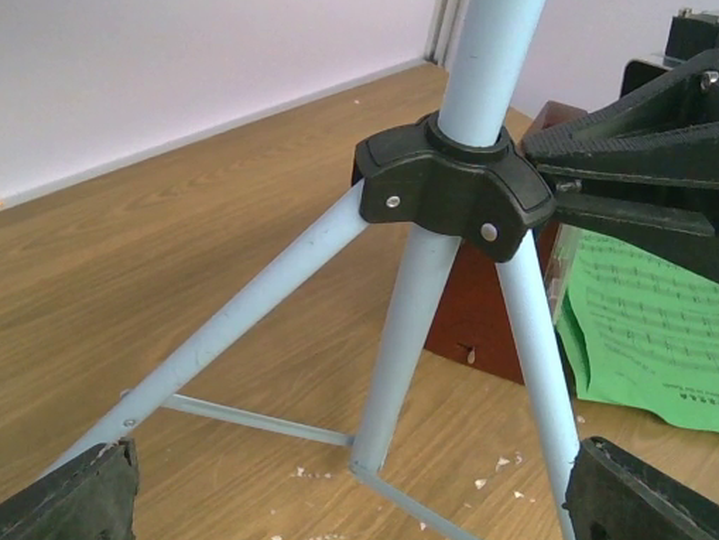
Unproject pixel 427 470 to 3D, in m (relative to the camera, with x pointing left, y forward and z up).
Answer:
(-0.045, 0.370, -0.134)

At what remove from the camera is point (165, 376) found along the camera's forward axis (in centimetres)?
20.3

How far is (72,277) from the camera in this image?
443mm

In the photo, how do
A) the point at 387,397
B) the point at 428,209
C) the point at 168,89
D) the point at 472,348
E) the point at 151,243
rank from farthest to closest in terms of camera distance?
the point at 168,89 > the point at 151,243 > the point at 472,348 > the point at 387,397 > the point at 428,209

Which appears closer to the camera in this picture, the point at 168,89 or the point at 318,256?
the point at 318,256

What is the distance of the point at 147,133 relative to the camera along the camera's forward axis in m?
0.579

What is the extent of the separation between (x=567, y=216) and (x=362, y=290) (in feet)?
0.992

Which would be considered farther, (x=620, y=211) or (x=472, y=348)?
(x=472, y=348)

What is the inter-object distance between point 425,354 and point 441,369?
18 mm

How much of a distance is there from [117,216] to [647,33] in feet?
2.007

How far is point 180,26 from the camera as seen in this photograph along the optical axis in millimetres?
534

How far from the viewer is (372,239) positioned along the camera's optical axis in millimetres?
525

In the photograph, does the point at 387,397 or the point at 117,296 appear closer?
the point at 387,397

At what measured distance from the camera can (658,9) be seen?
0.624m

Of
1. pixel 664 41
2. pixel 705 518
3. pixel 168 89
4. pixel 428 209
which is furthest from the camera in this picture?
pixel 664 41

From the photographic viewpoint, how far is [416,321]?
8.88 inches

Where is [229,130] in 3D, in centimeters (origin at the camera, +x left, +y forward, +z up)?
(14.6, 61.8, 15.6)

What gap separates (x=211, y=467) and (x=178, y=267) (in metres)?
0.182

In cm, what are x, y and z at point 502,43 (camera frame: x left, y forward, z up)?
(-3.7, 14.4, 5.8)

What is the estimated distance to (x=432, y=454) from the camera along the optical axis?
377 mm

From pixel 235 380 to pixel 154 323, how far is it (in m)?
0.083

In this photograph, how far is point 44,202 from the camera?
0.498 m

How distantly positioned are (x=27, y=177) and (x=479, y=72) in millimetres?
507
